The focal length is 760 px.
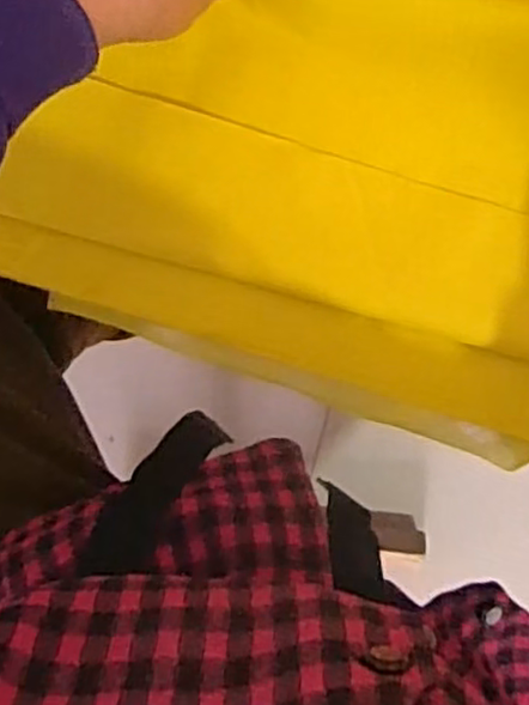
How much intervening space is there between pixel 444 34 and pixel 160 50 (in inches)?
6.06

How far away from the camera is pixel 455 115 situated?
39.0cm

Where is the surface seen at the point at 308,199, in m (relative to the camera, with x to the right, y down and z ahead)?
(0.024, -0.083, 0.396)

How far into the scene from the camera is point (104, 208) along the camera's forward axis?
413mm

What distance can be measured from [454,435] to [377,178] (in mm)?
146

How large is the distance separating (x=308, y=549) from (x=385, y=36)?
26.1 cm

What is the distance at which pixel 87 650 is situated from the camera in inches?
10.96

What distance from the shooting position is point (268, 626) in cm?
29.0

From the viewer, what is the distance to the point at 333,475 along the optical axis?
85.8 cm

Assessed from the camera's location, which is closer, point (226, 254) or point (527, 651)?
point (226, 254)

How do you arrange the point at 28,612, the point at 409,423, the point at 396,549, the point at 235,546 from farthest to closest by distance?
the point at 396,549 → the point at 409,423 → the point at 235,546 → the point at 28,612

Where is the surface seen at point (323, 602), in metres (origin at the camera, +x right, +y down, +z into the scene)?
(0.022, 0.086, 0.297)

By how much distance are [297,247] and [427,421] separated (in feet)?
0.393

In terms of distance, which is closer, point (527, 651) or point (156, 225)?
point (156, 225)

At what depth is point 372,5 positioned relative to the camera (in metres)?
0.374

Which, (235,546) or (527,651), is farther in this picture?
(527,651)

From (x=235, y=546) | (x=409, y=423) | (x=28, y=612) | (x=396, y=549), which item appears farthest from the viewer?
(x=396, y=549)

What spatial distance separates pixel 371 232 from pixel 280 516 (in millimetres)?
148

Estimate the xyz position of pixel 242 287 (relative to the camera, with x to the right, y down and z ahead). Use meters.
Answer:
(-0.011, -0.037, 0.413)

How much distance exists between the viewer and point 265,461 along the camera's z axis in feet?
1.433

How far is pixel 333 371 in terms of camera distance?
426mm

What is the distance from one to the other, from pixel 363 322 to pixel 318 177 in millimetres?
81

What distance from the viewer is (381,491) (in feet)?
2.815
